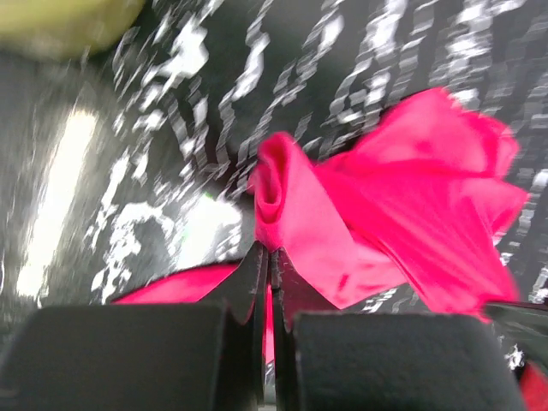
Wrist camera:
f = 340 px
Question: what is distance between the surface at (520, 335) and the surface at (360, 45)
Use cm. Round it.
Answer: 28 centimetres

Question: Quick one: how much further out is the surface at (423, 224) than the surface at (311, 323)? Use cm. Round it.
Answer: 26 centimetres

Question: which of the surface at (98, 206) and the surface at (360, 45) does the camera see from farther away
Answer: The surface at (360, 45)

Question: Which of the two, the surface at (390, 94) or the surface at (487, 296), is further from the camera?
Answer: The surface at (390, 94)

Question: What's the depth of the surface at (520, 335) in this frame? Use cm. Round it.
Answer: 24 centimetres

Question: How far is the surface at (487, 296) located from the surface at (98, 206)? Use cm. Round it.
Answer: 32 centimetres

